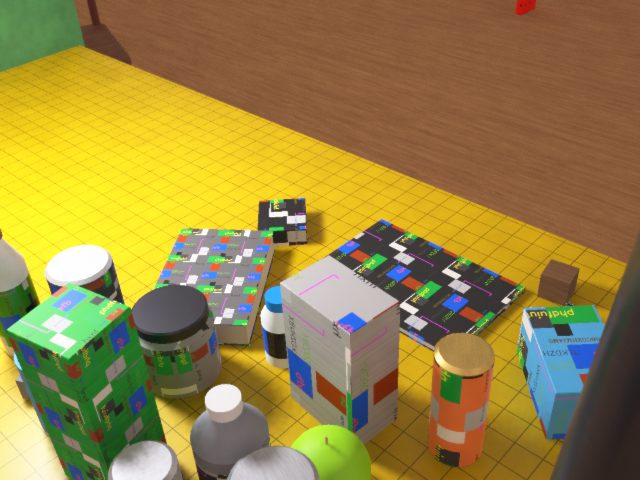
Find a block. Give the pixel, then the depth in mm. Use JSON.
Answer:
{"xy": [558, 282], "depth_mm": 850}

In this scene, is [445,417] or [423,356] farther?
[423,356]

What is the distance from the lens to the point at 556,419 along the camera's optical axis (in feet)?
2.25

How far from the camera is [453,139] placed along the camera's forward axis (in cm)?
264.7

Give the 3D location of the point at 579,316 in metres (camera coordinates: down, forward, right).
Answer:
(0.081, 0.748, 0.274)

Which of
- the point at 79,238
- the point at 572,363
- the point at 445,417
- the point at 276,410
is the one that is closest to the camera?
the point at 445,417

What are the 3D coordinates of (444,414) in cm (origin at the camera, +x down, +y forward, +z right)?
(15.8, 64.4, 11.3)

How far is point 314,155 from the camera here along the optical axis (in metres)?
1.19

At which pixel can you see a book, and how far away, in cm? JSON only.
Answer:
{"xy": [428, 283], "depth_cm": 89.5}

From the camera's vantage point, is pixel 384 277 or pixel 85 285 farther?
pixel 384 277

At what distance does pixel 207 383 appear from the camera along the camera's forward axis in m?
0.77

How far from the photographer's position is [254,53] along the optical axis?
3.44m

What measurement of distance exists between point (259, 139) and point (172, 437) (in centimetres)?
64.6

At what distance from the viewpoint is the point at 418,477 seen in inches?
26.65

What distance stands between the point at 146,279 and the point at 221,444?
0.41 m

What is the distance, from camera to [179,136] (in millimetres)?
1273

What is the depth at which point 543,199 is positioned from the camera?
2.29 m

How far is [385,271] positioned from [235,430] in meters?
0.39

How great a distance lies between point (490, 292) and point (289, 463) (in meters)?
0.41
